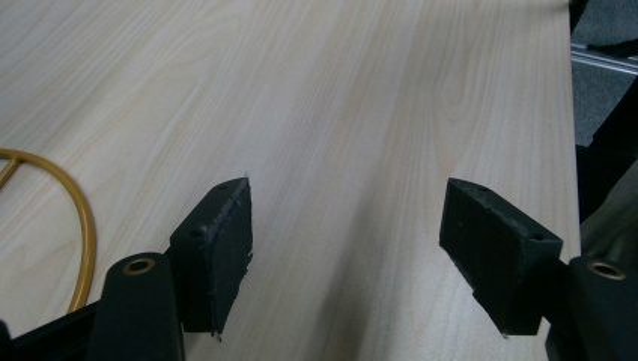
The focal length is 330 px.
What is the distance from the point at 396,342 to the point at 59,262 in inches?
6.36

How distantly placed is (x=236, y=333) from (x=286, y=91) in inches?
5.50

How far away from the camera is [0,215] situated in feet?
0.54

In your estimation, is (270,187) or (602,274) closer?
(602,274)

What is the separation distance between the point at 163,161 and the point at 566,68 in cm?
26.6

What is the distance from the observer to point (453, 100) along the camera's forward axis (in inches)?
8.06

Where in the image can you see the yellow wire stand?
(86,226)

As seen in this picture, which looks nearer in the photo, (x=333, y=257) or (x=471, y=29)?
(x=333, y=257)

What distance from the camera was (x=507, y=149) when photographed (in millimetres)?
188

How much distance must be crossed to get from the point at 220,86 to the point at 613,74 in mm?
1478

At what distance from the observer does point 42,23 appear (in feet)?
0.77

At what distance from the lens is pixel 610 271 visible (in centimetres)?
6.5

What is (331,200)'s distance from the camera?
172 millimetres

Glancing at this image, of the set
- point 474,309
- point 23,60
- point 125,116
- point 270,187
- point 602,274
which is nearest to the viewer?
point 602,274

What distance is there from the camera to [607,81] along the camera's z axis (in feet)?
3.71

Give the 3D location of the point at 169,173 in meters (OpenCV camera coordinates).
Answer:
(-0.082, -0.004, 0.178)

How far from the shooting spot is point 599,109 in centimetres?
107.5

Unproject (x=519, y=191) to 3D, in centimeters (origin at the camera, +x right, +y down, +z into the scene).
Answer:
(10.9, 0.6, 17.6)
